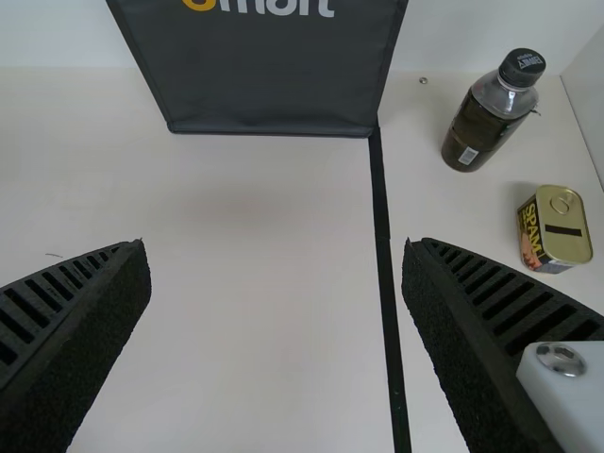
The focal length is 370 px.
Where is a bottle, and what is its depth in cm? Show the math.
Pixel: (491, 112)
Edge pixels: (444, 160), (542, 56)
Size in the image = √((542 − 444)² + (160 − 56)²) = 143 px
Physical size ≈ 16.4 cm
Depth = focal length × physical size ÷ size in the image = 370 × 16.4 ÷ 143 = 42.4 cm
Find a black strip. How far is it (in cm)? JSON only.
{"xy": [386, 274], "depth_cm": 45.4}
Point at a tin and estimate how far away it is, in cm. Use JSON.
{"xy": [556, 229], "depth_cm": 43.1}
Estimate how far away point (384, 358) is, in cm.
41.1
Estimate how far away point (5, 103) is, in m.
0.560
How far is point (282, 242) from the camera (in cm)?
46.9
